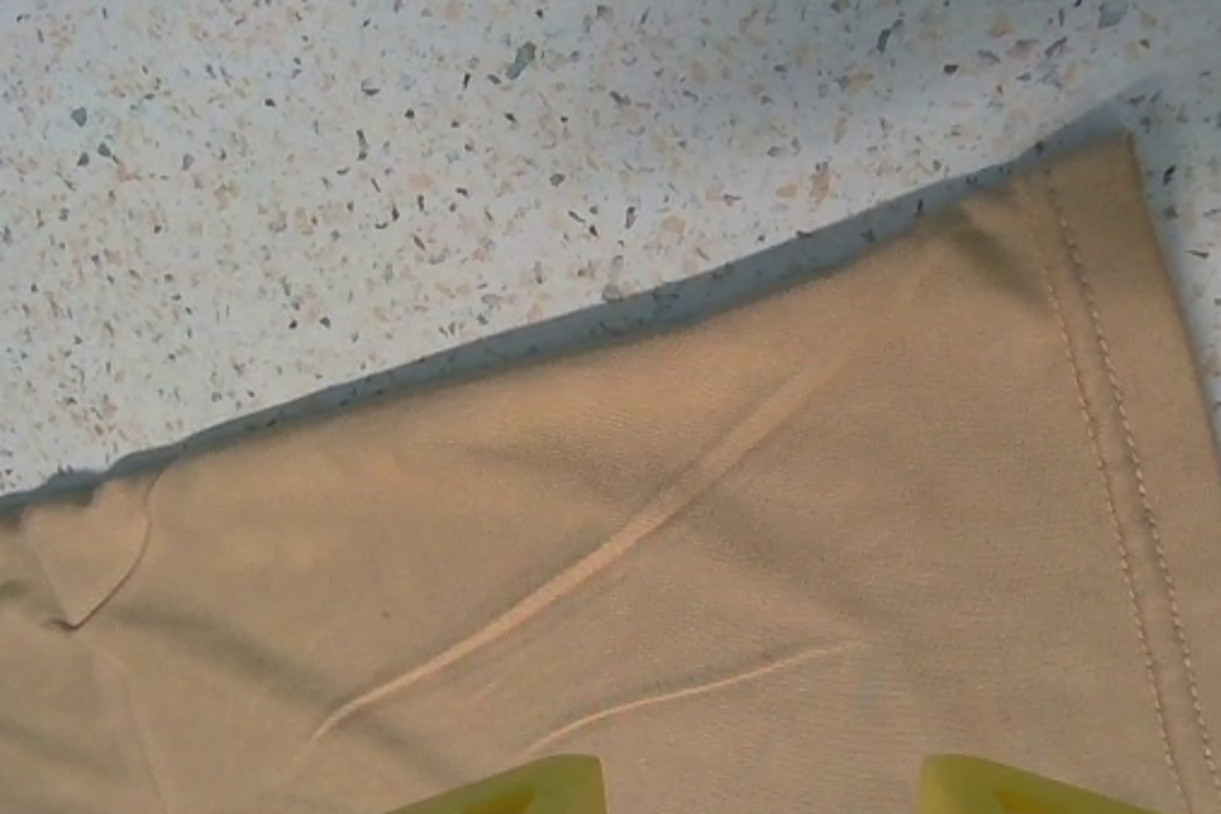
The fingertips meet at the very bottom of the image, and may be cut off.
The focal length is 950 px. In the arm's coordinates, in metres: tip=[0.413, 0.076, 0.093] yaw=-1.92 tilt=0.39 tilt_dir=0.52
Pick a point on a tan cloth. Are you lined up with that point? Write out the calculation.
Tan cloth: at (889, 514)
Where the gripper would land: (892, 551)
Offset right in the picture ≈ -0.001 m
Offset up in the picture ≈ 0.007 m
Picture right, in the arm's axes = (cos(yaw), sin(yaw)) = (cos(-1.92), sin(-1.92)) = (-0.342, -0.940)
Picture up, in the arm's axes = (-sin(yaw), cos(yaw)) = (0.940, -0.342)
Move = offset right · picture right + offset up · picture up = -0.001 · (-0.342, -0.940) + 0.007 · (0.940, -0.342) = (0.007, -0.001) m
New position = tip + move = (0.413, 0.076) + (0.007, -0.001) = (0.420, 0.075) m
Length of the move = √(0.007² + (-0.001)²) = 0.007 m
Lined up (within 0.02 m)? 0.007 < 0.02, so yes
